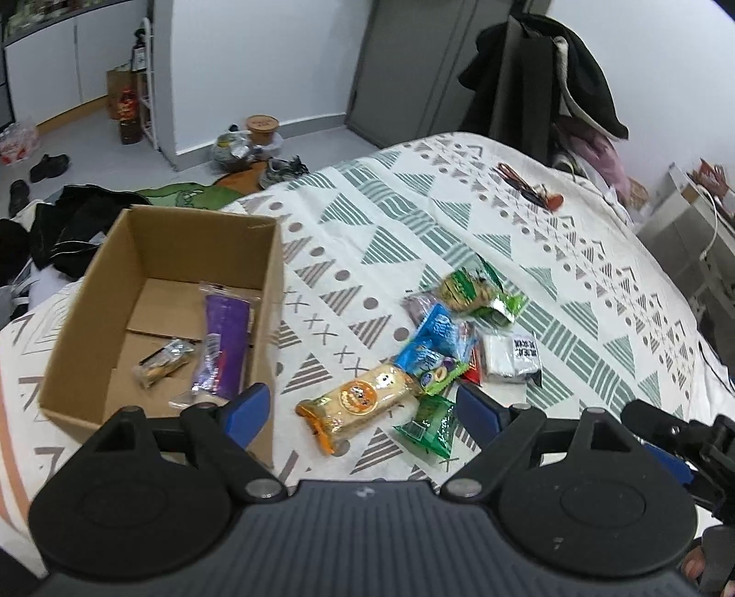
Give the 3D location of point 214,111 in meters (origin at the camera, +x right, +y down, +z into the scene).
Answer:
(-0.581, -0.754, 1.076)

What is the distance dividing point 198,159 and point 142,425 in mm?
1386

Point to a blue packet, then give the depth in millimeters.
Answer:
(430, 347), 314 millimeters

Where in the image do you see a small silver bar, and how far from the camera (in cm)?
[163, 363], 24.8 cm

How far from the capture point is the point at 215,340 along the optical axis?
0.258 meters

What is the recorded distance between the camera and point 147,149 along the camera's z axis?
3.914ft

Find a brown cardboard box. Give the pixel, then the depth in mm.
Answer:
[271,294], 248 mm

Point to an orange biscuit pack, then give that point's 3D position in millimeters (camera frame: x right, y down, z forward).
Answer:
[359, 404], at (-4, 79, 266)

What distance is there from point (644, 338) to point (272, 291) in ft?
1.775

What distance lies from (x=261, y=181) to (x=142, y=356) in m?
1.001

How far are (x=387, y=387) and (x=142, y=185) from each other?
1.283 metres

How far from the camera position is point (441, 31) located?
1.011m

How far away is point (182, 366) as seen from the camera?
0.270 meters

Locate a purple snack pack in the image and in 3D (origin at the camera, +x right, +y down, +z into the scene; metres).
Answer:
(223, 345), at (-0.113, 0.031, 0.257)

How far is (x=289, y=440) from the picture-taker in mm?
259

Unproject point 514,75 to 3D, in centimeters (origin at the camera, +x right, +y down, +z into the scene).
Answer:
(36.9, -56.9, 64.0)

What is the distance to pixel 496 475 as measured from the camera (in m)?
0.063

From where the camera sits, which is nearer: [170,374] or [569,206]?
[170,374]

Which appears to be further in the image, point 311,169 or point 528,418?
point 311,169

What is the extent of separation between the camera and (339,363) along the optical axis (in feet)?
1.014

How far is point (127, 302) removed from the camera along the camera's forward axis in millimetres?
269

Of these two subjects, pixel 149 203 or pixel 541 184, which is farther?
pixel 149 203

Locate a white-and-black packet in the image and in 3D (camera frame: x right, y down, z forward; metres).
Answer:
[512, 358], at (0.149, 0.053, 0.318)
